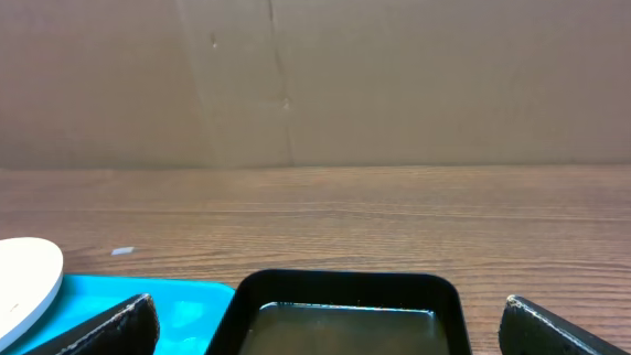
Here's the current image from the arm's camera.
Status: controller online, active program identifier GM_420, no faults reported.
The spot at 178,142 nearer to the lens than the spot at 322,31? Write 1 for yes and 0 for no.
0

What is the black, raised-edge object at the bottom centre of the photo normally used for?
It is normally used for holding or carrying items.

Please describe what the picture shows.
The picture shows a black tray, a bright blue item and a partly visible white object with a curved edge on a wooden-looking surface, with a plain brownish panel behind and dark gripper fingers at the lower edges.

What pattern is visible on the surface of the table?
A brown wood grain

Is it more than 9.1 inches from the camera to the spot at 514,217? Write 1 for yes and 0 for no.
1

What's the range from the camera to the white plate at pixel 15,278? I need it in inches. Round it.
16 inches.

Is the spot at 590,27 farther from the camera than the spot at 54,107, or is it the other way around?
The spot at 54,107.

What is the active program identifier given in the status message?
The active program identifier is GM_420.

